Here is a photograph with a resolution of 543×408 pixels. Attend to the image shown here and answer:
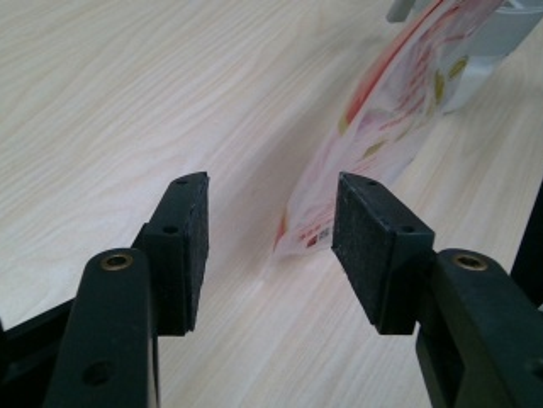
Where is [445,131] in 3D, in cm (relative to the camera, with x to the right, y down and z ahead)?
(15.4, -6.4, 33.6)

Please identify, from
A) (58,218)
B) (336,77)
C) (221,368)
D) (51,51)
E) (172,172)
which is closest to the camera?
(221,368)

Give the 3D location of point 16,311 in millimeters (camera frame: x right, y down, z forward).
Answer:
(-143, 60, 196)

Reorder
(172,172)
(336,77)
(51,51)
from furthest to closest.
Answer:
(336,77)
(51,51)
(172,172)

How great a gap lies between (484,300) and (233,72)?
0.298m

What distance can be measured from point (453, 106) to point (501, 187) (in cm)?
8.1

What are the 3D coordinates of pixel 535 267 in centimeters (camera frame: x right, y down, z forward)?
(25.8, 6.2, 37.5)

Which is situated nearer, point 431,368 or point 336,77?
point 431,368

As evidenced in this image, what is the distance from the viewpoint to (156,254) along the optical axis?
0.078 meters

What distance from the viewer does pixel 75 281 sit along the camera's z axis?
0.210 metres

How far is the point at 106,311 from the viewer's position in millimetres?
59

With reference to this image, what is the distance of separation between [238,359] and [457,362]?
15.7 centimetres

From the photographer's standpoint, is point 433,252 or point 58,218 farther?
point 58,218

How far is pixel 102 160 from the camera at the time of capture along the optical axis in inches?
9.98

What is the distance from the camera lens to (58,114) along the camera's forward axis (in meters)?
0.265

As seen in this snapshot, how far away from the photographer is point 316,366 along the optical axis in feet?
0.705

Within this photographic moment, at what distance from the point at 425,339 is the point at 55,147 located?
0.262m

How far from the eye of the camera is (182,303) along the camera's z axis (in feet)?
0.269

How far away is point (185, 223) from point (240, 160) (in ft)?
0.655

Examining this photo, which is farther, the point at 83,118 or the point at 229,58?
the point at 229,58

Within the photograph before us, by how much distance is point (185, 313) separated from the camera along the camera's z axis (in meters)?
0.084

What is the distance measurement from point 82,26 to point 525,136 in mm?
415

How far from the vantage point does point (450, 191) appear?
0.993 ft
